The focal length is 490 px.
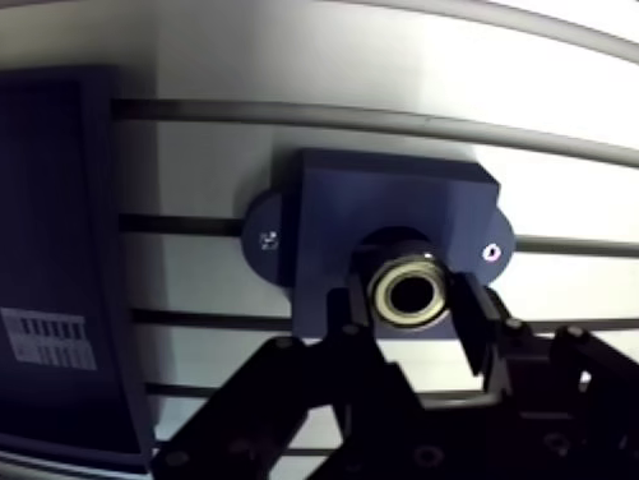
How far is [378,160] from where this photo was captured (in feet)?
0.605

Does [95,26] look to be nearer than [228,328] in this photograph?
Yes

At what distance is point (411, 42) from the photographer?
172mm

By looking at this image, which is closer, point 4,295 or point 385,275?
point 385,275

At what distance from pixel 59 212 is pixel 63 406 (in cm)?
12.5

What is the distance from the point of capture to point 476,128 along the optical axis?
7.71 inches

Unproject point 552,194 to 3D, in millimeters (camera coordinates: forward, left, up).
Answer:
(206, -107, 21)

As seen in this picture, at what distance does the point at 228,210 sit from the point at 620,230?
0.632ft

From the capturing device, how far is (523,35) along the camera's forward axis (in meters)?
0.172

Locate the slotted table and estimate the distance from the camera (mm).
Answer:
[629, 160], 206 mm

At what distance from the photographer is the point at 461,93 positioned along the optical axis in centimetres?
18.2

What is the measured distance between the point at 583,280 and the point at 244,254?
0.570 feet

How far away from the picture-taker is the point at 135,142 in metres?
0.184

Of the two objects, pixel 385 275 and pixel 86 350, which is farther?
pixel 86 350

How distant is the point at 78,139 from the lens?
176 mm

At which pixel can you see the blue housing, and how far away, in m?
(389, 193), 0.175 m

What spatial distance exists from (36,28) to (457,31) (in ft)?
0.542

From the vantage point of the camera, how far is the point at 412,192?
6.91 inches

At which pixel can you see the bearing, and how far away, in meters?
[412, 292], 0.177 meters

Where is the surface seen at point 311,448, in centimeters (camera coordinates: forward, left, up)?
(27.8, 0.5, -12.6)
